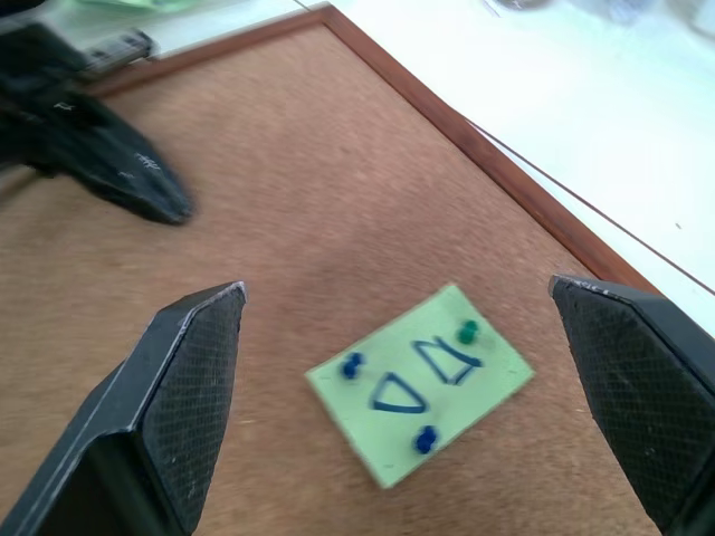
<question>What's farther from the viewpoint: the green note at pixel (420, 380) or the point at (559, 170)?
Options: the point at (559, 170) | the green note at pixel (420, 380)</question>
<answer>the point at (559, 170)</answer>
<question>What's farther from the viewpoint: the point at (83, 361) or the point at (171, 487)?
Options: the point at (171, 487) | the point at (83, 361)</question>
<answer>the point at (83, 361)</answer>
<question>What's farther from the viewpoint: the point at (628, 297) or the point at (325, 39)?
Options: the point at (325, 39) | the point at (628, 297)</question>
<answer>the point at (325, 39)</answer>
